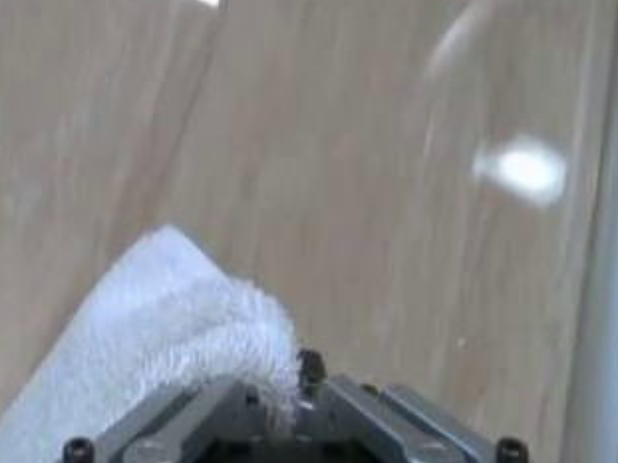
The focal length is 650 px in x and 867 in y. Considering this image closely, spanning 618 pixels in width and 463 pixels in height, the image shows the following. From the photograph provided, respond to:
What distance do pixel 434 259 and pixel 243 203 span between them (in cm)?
10.9

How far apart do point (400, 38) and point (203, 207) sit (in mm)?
149

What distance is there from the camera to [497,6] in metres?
0.426

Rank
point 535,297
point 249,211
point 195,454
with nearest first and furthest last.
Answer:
1. point 195,454
2. point 249,211
3. point 535,297

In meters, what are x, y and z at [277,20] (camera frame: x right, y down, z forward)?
(-0.019, -0.094, 0.376)

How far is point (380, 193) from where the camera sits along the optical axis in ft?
1.214

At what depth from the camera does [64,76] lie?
0.331m

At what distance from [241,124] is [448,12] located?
15.1 cm

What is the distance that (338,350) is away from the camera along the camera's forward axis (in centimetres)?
34.3

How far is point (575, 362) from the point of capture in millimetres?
379

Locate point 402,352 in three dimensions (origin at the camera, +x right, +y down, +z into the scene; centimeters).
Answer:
(4.8, 4.7, 35.3)

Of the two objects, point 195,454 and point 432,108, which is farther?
point 432,108

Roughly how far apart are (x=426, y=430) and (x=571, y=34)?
0.348m

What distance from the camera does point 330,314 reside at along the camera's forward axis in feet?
1.134

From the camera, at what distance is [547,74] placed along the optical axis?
424 mm

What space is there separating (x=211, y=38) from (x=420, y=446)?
0.852 ft

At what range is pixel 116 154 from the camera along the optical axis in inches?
13.01

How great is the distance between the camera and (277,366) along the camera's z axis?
0.178 m

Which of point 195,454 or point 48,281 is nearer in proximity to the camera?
point 195,454

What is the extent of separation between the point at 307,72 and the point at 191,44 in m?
0.068

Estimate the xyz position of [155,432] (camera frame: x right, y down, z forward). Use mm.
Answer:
(-33, 32, 140)

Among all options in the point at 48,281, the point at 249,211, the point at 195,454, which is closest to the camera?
the point at 195,454
